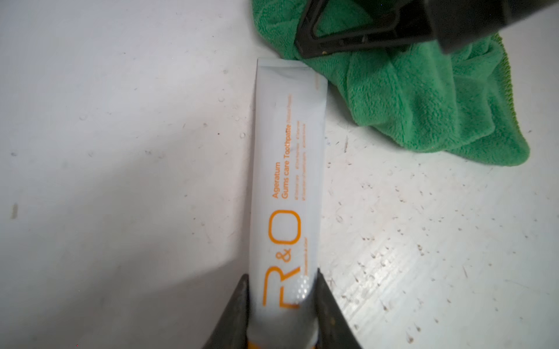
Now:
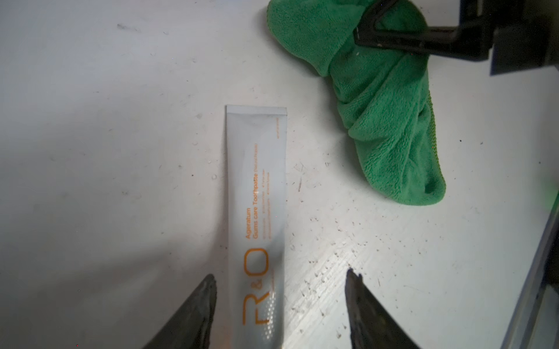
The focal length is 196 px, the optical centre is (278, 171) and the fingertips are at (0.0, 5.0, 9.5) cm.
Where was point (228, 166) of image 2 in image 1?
[259, 120]
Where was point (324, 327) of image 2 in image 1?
[388, 325]
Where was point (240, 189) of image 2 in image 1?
[268, 143]
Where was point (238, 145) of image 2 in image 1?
[269, 97]
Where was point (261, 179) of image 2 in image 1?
[295, 131]
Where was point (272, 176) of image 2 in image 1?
[309, 128]
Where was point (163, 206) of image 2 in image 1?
[187, 166]
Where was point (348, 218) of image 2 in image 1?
[414, 186]
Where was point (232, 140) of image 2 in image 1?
[261, 94]
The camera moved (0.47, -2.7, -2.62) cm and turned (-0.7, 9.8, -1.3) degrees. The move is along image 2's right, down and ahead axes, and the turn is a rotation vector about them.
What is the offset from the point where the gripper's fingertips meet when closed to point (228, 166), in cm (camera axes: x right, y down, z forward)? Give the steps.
Same point in image 1: (259, 120)
Lens distortion: small
Corrected for the turn = (259, 120) rotated by (0.7, -9.8, 1.3) degrees = (225, 115)
Parallax in y = 115 - 166 = -51 px
Pixels from centre = 115 - 171 = -56 px
Depth = (focal length × move down - pixels from centre × move ahead) / parallax = (196 × (-2.7) - (-56) × (-2.62)) / (-51) = (-529.2 - 146.72) / (-51) = -675.92 / (-51) = 13.3 cm
Right of the camera = (x - centre x) × depth / focal length = (228 - 278) × 13.3 / 196 = -3.4 cm
Down from the camera = (y - centre y) × depth / focal length = (166 - 171) × 13.3 / 196 = -0.3 cm
From the fingertips = (right, down, depth) - fingertips = (-3.4, -0.3, 13.3) - (0.0, 5.0, 9.5) = (-3.4, -5.3, 3.8) cm
Between the fingers? no
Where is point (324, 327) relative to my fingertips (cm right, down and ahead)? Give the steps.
Same point in image 1: (388, 325)
Lens distortion: small
Corrected for the turn = (388, 325) rotated by (0.7, -9.8, 1.3) degrees = (344, 312)
Parallax in x = 344 - 324 = 20 px
Pixels from centre = 344 - 278 = 66 px
Depth = (focal length × move right - pixels from centre × move ahead) / parallax = (196 × 0.47 - 66 × (-2.62)) / 20 = (92.12 - (-172.92)) / 20 = 265.04 / 20 = 13.3 cm
Right of the camera ≈ 3.1 cm
Down from the camera ≈ 10.0 cm
From the fingertips = (right, down, depth) - fingertips = (3.1, 10.0, 13.3) - (0.0, 5.0, 9.5) = (3.1, 5.0, 3.8) cm
Between the fingers? no
